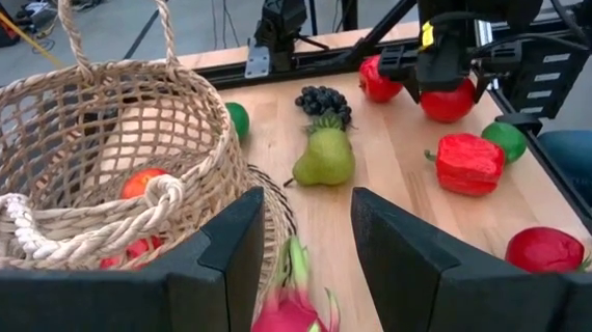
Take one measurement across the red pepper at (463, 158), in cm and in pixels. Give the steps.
Actual size ≈ 7.7 cm
Edges: (453, 191), (472, 135)
Apparent size = √((472 − 453)² + (191 − 135)²) = 59 px
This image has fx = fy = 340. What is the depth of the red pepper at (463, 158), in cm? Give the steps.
Depth = focal length × actual size ÷ apparent size = 340 × 7.7 ÷ 59 = 44.4 cm
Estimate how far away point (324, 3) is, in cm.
273.9
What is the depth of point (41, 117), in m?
0.421
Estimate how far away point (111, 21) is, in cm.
366.3
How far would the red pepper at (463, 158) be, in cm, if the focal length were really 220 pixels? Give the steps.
Depth = focal length × actual size ÷ apparent size = 220 × 7.7 ÷ 59 = 28.7 cm
